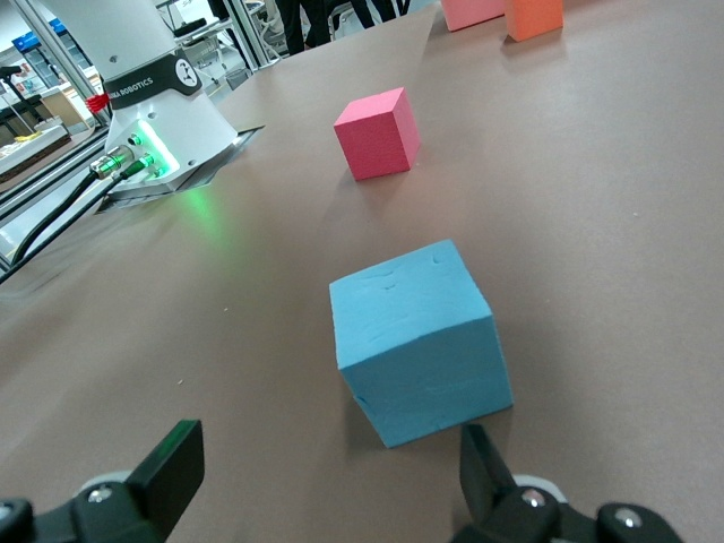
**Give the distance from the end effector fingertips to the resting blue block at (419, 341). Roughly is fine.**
About 5 cm.

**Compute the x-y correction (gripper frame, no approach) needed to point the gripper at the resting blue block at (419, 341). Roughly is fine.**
3 cm to the right / 3 cm up.

